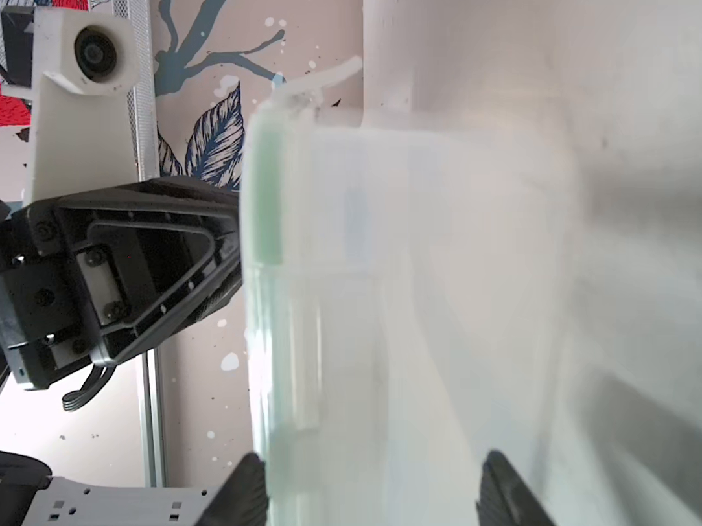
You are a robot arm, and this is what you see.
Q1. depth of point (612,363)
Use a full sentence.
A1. Point (612,363) is at a depth of 9.0 centimeters.

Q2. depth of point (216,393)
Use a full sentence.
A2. Point (216,393) is at a depth of 84.2 centimeters.

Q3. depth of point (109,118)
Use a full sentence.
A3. Point (109,118) is at a depth of 19.6 centimeters.

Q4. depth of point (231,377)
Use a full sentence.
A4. Point (231,377) is at a depth of 83.7 centimeters.

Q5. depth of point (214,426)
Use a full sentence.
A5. Point (214,426) is at a depth of 85.4 centimeters.

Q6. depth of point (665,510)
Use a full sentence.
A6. Point (665,510) is at a depth of 7.8 centimeters.

